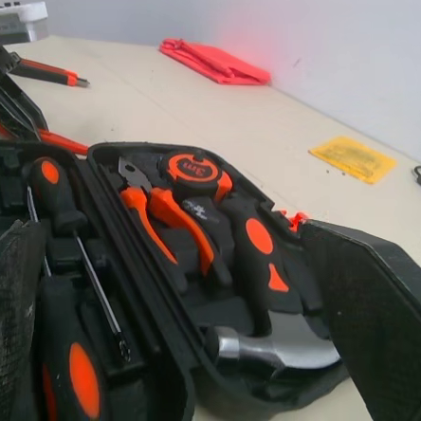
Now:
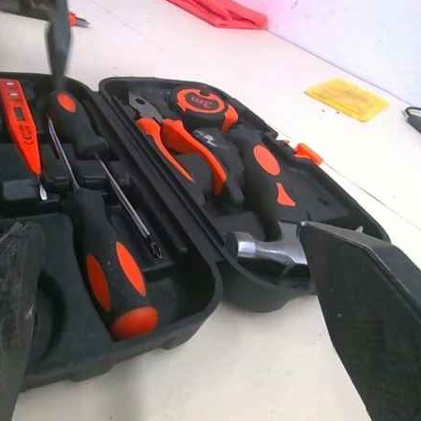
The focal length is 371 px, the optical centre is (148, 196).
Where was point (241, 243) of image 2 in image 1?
[223, 341]
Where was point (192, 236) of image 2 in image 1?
[167, 334]
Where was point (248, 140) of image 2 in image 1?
[241, 212]
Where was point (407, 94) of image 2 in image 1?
[415, 152]
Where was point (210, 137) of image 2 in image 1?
[200, 209]
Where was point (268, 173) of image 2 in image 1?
[260, 252]
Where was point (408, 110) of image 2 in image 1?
[417, 169]
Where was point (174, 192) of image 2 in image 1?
[153, 278]
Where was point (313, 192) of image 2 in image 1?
[310, 273]
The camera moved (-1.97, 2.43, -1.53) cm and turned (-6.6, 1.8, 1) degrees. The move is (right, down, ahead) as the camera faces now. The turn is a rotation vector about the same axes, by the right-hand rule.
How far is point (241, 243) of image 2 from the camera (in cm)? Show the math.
Match in image 1: (223, 341)
Lens distortion: small
Corrected for the turn = (223, 341) rotated by (6.6, -1.8, -1) degrees = (210, 292)
Shift in y = 292 − 243 = 49 px
Pixels from centre = 292 − 196 = 96 px
Depth = (focal length × move down − pixels from centre × move ahead) / shift = (371 × 2.43 − 96 × (-1.53)) / 49 = (901.53 − (-146.88)) / 49 = 1048.41 / 49 = 21.4 cm
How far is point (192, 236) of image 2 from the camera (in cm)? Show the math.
Match in image 1: (167, 334)
Lens distortion: small
Corrected for the turn = (167, 334) rotated by (6.6, -1.8, -1) degrees = (157, 287)
Shift in y = 287 − 236 = 51 px
Pixels from centre = 287 − 196 = 91 px
Depth = (focal length × move down − pixels from centre × move ahead) / shift = (371 × 2.43 − 91 × (-1.53)) / 51 = (901.53 − (-139.23)) / 51 = 1040.76 / 51 = 20.4 cm
